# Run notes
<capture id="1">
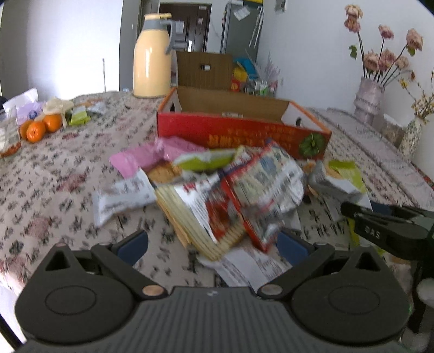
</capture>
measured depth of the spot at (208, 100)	20.1 inches
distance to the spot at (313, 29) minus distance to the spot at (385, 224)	39.4 inches
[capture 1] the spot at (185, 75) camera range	45.7 inches
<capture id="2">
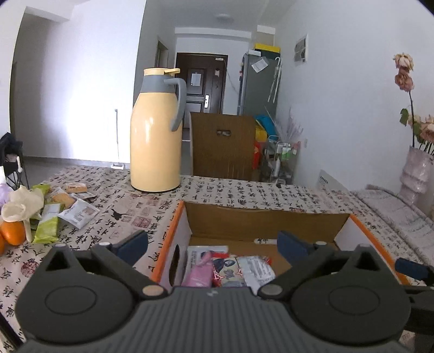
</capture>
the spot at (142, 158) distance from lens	18.5 inches
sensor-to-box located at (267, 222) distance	13.2 inches
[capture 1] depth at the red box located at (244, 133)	13.1 inches
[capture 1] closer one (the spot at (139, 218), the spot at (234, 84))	the spot at (139, 218)
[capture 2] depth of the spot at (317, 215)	12.9 inches
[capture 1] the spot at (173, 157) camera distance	11.1 inches
